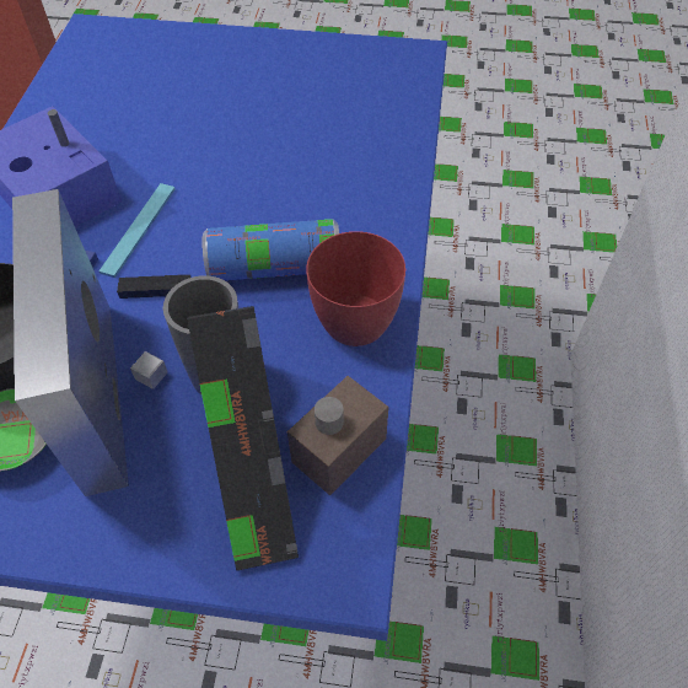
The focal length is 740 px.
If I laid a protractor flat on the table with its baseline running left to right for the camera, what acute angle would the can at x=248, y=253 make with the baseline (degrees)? 5
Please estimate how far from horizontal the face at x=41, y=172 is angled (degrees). 0
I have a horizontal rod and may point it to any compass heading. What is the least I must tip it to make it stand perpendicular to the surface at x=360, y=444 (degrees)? 1
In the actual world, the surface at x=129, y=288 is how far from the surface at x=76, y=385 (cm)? 23.8
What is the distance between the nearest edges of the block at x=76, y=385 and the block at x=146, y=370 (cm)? 1.6
